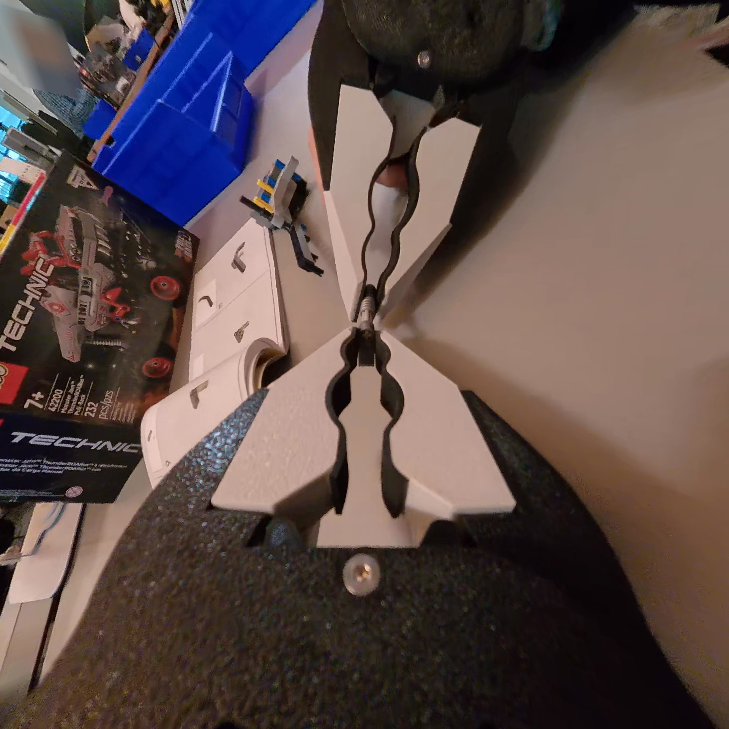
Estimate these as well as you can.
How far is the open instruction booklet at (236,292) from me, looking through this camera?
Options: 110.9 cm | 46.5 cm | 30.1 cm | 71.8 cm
30.1 cm
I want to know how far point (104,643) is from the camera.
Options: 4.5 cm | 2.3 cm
4.5 cm
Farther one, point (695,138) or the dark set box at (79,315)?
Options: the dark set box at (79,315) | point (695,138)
the dark set box at (79,315)
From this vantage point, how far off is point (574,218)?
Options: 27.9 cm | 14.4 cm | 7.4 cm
14.4 cm
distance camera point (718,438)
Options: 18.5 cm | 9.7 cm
9.7 cm
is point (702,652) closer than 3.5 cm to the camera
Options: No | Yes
No
